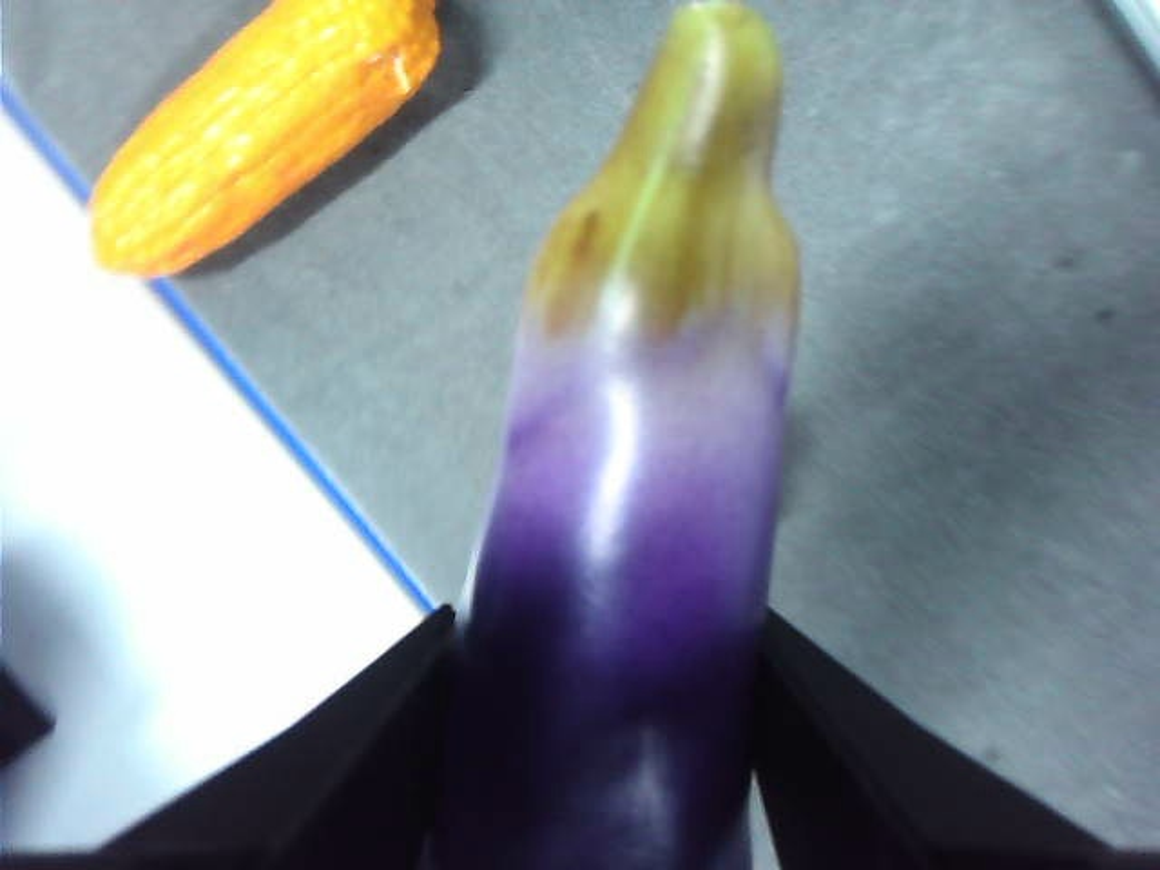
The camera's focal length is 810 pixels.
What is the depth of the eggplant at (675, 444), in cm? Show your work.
True size ≈ 3.3 cm
Edge pixels: (507, 427), (781, 455)
Size in pixels = √((781 - 507)² + (455 - 427)²) = 275 px
Distance from the camera = focal length · true size / size in pixels = 810 · 3.3 / 275 = 9.7 cm
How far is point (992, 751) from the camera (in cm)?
30.5
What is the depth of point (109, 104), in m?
0.29
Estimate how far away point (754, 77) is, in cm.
10.0
